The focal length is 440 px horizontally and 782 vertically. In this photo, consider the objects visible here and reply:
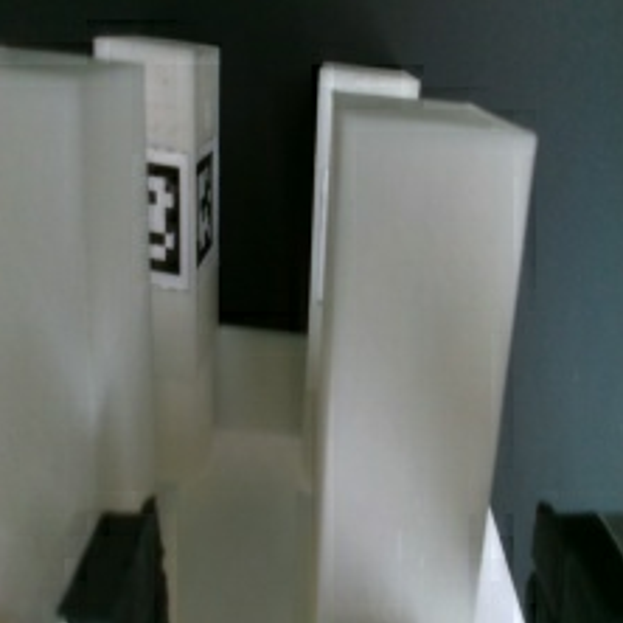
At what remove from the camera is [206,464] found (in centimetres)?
16.4

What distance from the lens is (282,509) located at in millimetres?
158

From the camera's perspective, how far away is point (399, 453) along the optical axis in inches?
3.16

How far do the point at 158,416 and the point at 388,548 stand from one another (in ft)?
0.315

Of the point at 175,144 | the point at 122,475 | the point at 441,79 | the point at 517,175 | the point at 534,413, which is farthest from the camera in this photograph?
the point at 534,413

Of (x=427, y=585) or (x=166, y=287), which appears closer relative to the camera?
(x=427, y=585)

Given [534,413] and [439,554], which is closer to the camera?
[439,554]

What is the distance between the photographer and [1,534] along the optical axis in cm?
8.6

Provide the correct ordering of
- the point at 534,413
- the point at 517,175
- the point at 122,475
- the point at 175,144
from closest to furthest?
1. the point at 517,175
2. the point at 122,475
3. the point at 175,144
4. the point at 534,413

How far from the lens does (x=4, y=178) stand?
0.073 meters

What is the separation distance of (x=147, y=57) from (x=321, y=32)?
6.2 centimetres

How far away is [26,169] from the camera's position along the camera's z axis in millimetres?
73

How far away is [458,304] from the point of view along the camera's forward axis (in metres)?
0.075

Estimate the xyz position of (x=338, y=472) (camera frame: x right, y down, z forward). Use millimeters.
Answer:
(5, 17, 81)

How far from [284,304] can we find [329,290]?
0.104 meters

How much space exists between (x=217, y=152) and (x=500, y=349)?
0.118 meters

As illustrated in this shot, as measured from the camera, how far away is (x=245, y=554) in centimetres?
14.1

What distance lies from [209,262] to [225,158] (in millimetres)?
25

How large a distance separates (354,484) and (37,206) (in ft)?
0.199

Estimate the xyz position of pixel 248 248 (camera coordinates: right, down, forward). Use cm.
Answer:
(-2.5, -1.4, 17.6)

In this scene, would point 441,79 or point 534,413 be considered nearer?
point 441,79

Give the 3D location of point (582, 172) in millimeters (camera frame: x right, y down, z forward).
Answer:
(105, -30, 171)

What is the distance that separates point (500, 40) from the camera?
0.531 ft
